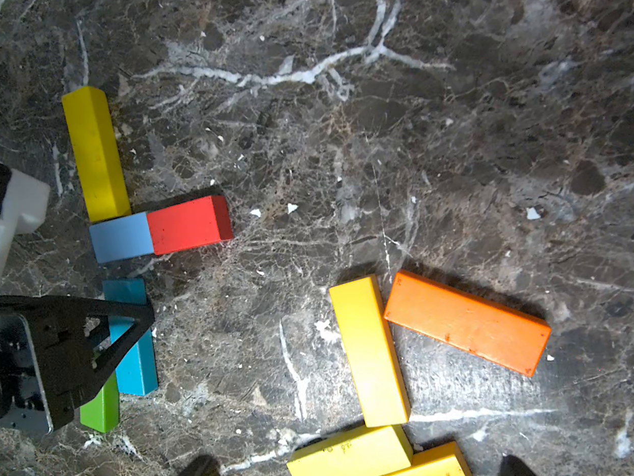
Please work out how wide the orange block at pixel <468, 323> is.
(A) 0.030 m
(B) 0.052 m
-> (A)
Give me a length estimate for the orange block at pixel <468, 323>.
(A) 0.182 m
(B) 0.088 m
-> (B)
Work out how far the green block at pixel <100, 414> is from the desk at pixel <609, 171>.
(A) 0.192 m
(B) 0.402 m
-> (B)
